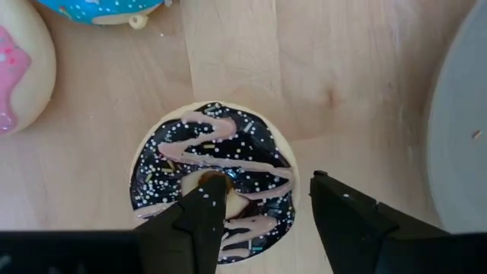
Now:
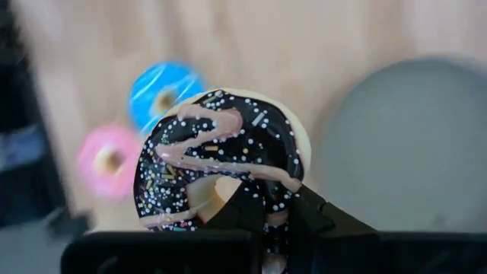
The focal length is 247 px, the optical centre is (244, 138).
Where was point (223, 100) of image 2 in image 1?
moved
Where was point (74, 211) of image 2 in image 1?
out of view
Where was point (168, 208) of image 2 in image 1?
moved
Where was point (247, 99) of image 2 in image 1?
moved
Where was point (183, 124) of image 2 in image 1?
moved
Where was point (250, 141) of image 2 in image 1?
moved
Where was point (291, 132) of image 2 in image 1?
moved
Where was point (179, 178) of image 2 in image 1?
moved
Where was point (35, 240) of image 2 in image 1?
out of view
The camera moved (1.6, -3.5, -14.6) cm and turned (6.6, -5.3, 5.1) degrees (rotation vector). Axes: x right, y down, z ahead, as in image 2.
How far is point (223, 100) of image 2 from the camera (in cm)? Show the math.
Same point in image 1: it moved, so can't triangulate
Depth: about 8.8 cm
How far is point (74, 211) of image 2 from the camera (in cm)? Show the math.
Same point in image 1: out of view, so can't triangulate
Depth: about 29.9 cm
